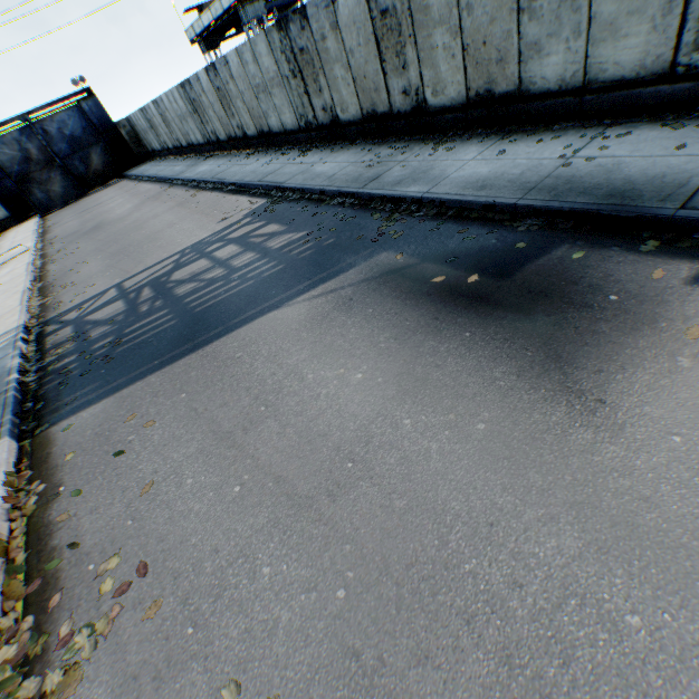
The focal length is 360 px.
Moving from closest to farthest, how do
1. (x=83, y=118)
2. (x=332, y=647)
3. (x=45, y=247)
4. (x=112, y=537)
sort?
1. (x=332, y=647)
2. (x=112, y=537)
3. (x=45, y=247)
4. (x=83, y=118)

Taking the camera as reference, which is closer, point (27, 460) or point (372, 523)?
point (372, 523)

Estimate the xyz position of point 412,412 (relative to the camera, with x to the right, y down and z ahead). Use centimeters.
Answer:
(61, 61, 344)

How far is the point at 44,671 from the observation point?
9.19 ft

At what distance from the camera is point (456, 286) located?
465cm

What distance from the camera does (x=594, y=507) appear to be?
2.40 meters

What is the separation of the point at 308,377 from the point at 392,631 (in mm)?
2615

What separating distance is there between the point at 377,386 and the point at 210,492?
78.6 inches

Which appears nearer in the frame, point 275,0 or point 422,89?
point 422,89

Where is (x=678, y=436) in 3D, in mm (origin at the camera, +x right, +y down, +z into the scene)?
(2346, 618, 2550)

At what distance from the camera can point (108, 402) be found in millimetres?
5384

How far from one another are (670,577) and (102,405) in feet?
21.4

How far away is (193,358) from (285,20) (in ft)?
36.0

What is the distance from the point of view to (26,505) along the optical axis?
4306mm

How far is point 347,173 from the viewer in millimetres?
9185

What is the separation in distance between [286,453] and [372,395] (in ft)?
3.46

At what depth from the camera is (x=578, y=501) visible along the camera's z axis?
2454 millimetres

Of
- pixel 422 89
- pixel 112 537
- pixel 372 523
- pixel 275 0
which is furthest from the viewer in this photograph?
pixel 275 0

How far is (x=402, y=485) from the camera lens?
295 cm

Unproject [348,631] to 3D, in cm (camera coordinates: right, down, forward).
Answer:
(0, 187, 235)

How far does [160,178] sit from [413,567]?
2590cm

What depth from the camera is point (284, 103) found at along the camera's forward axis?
13.0 metres

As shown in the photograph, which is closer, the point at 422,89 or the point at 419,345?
the point at 419,345
